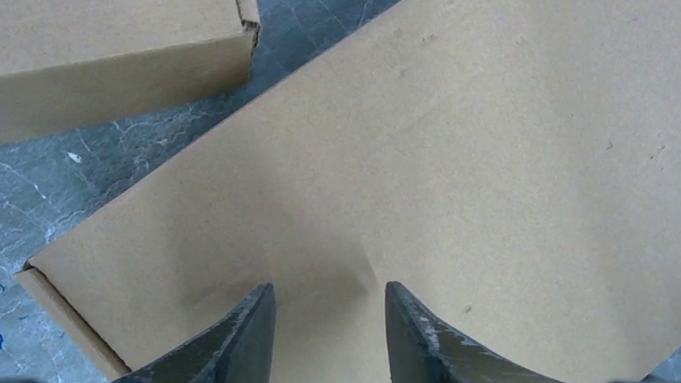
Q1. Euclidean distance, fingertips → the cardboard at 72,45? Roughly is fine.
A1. roughly 0.10m

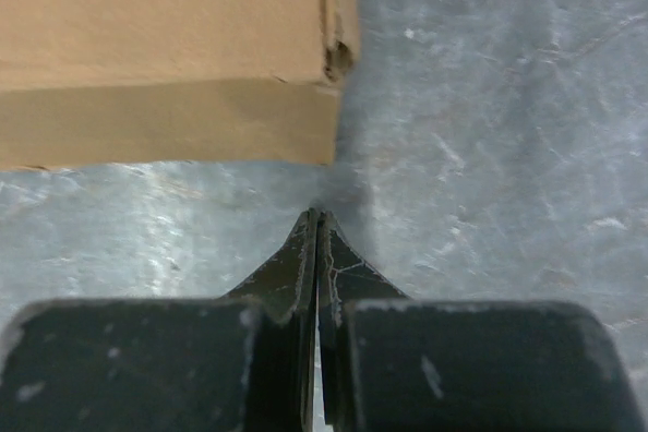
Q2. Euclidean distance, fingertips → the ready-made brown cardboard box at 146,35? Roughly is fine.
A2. roughly 0.08m

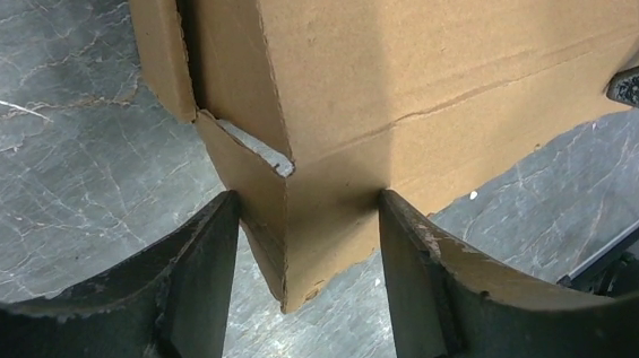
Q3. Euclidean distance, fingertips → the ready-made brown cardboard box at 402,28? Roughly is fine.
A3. roughly 0.06m

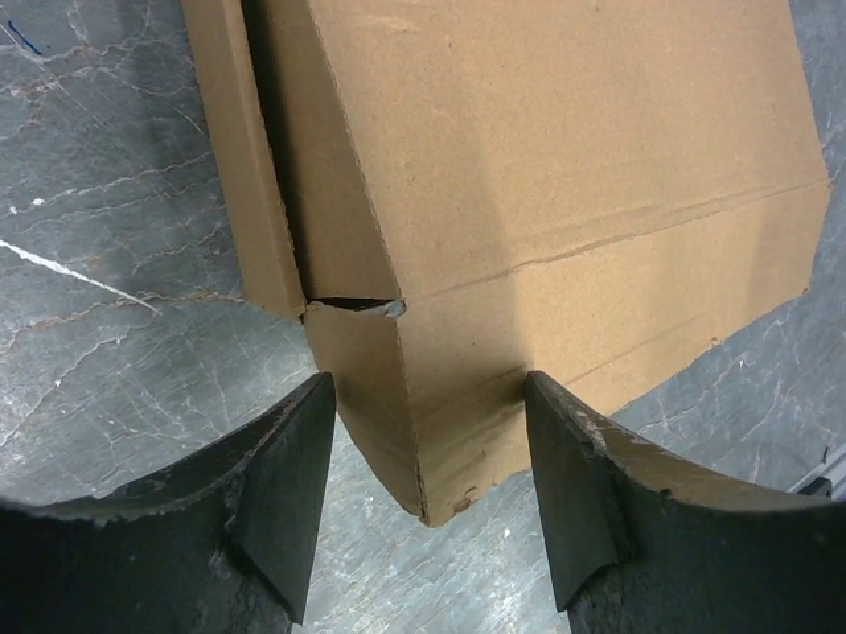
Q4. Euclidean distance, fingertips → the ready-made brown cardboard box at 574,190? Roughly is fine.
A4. roughly 0.07m

